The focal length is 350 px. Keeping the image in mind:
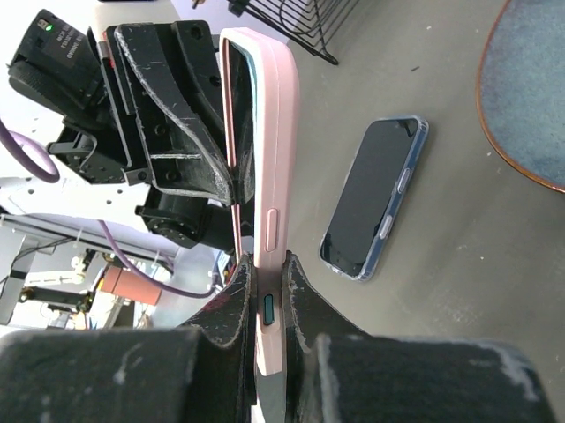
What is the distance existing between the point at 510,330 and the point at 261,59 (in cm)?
19.3

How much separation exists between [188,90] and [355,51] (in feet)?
1.005

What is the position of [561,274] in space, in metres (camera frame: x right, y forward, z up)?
(0.144, 0.176, -0.031)

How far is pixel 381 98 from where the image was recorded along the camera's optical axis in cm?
35.6

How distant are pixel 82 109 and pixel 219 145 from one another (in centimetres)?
15.5

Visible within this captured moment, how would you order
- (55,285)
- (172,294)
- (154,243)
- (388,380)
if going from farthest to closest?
(55,285), (154,243), (172,294), (388,380)

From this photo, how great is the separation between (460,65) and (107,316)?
4.627 feet

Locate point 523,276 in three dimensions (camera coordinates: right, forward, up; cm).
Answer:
(13.5, 19.1, -3.5)

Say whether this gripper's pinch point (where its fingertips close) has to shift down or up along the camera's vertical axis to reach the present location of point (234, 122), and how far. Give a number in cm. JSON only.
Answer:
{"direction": "up", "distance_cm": 6.7}

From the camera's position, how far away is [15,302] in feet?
2.446

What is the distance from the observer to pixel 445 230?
243 millimetres

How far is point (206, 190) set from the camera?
203 mm

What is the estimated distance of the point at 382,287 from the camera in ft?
0.900

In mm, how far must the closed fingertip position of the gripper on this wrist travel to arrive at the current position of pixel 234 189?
50

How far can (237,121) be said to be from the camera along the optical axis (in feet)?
0.577

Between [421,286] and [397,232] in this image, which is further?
[397,232]

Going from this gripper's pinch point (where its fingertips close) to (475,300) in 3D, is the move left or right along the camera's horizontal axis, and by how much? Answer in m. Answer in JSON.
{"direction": "right", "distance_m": 0.122}

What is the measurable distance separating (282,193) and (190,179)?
120 millimetres

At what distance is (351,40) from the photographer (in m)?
0.452

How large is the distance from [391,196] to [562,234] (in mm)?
121

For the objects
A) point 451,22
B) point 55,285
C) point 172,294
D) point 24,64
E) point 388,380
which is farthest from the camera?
point 55,285

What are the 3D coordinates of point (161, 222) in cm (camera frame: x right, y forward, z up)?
(-15.6, 44.8, -1.0)

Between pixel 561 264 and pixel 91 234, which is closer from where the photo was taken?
pixel 561 264

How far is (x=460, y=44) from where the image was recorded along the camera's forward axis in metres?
0.287

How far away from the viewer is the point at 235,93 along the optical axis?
15.7 centimetres

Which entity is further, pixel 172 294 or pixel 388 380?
pixel 172 294

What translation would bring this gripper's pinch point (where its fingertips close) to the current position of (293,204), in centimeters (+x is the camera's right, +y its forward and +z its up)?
(1.8, 29.5, 3.2)
